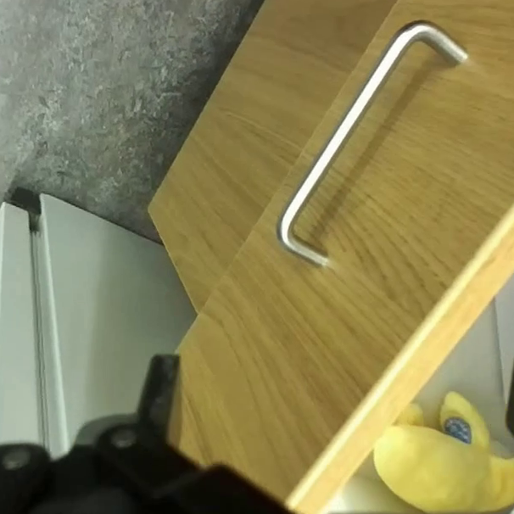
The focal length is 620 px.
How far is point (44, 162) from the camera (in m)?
1.020
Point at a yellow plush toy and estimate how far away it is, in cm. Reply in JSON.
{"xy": [440, 468], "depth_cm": 37.4}
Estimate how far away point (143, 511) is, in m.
0.101
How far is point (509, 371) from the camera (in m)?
0.408
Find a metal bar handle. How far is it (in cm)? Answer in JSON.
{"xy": [337, 142], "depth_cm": 26.6}
